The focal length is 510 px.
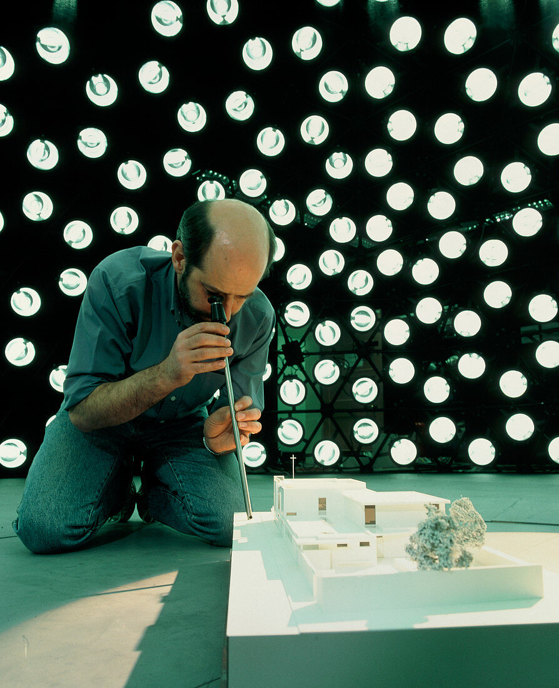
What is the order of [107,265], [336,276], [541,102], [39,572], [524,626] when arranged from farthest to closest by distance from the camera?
[336,276] → [541,102] → [107,265] → [39,572] → [524,626]

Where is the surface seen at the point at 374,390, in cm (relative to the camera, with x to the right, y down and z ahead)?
(86, 42, 461)

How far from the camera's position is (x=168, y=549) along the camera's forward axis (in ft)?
5.33

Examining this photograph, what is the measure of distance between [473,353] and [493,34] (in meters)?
2.51

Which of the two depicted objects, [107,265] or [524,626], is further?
[107,265]

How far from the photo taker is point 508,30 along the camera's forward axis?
3.86 m

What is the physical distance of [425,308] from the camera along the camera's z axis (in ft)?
14.7

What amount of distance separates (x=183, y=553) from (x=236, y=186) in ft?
11.5

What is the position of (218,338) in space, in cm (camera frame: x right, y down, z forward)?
(-15, -1, 125)

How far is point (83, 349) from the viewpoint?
5.04 ft

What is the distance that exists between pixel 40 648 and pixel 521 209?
13.8 feet

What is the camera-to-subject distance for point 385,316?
4590 mm

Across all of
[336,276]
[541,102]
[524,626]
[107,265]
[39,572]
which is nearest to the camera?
[524,626]

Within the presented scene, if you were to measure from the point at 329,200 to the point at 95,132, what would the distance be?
2008 millimetres

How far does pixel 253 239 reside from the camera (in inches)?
50.6

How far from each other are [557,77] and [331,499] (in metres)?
3.94

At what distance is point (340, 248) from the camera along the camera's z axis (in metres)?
4.60

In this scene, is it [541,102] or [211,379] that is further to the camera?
[541,102]

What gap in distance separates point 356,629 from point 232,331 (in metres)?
1.29

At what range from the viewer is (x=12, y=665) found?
0.80m

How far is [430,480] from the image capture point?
149 inches

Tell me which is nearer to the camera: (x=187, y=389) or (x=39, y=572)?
(x=39, y=572)

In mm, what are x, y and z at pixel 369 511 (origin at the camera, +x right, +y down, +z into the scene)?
(178, 332, 1009)
